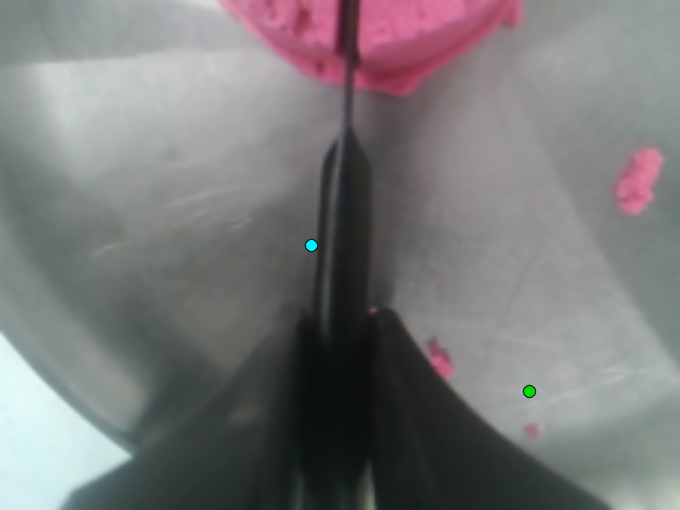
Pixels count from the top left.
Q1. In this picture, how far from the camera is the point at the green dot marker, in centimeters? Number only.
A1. 13.0

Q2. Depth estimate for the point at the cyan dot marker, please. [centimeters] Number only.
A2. 12.6

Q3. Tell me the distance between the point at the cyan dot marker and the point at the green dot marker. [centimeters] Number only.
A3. 6.5

